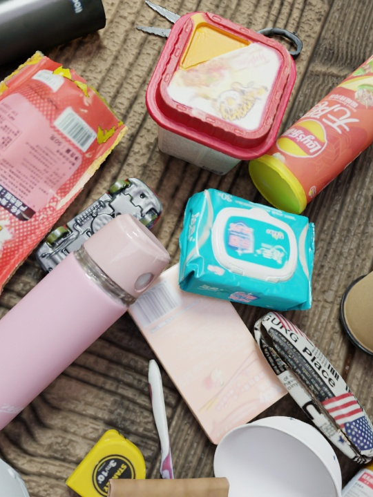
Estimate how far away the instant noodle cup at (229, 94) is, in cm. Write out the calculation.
Endpoints: (245, 27), (192, 163)
Real size ≈ 13.5 cm
Apparent size = sqrt((245 - 192)^2 + (163 - 27)^2) = 146 px
Focal length ≈ 630 px
Distance = focal length * real size / apparent size = 630 * 13.5 / 146 = 58.3 cm
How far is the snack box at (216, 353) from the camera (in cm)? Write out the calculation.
Endpoints: (160, 274), (253, 419)
Real size ≈ 15.8 cm
Apparent size = sqrt((253 - 160)^2 + (419 - 274)^2) = 172 px
Distance = focal length * real size / apparent size = 630 * 15.8 / 172 = 57.9 cm
